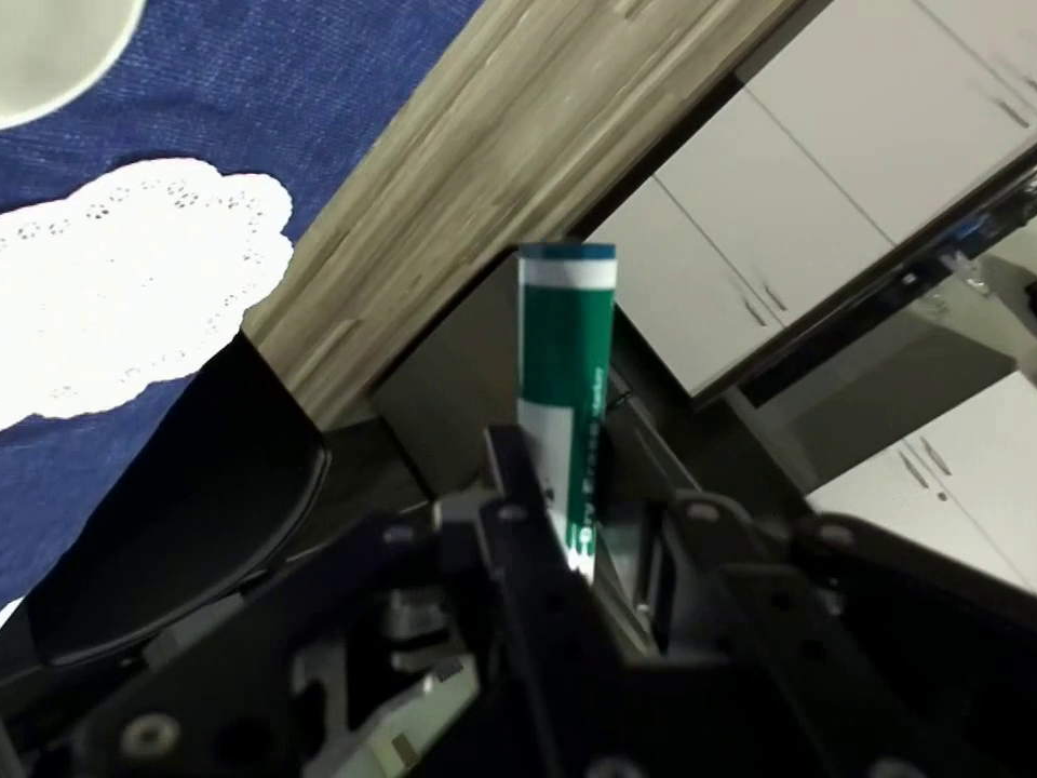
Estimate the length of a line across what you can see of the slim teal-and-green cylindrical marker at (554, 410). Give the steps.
Actual size ≈ 1.7 cm
Endpoints: (517, 410), (602, 412)
Size in pixels = √((602 − 517)² + (412 − 410)²) = 85 px
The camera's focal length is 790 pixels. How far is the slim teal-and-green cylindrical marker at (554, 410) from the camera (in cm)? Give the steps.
Depth = focal length × actual size / size in pixels = 790 × 1.7 / 85 = 15.8 cm
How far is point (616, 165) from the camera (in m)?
3.250
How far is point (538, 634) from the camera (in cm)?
9.1
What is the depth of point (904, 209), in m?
2.777
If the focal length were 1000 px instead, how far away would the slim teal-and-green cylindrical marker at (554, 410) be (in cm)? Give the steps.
Depth = focal length × actual size / size in pixels = 1000 × 1.7 / 85 = 20.0 cm
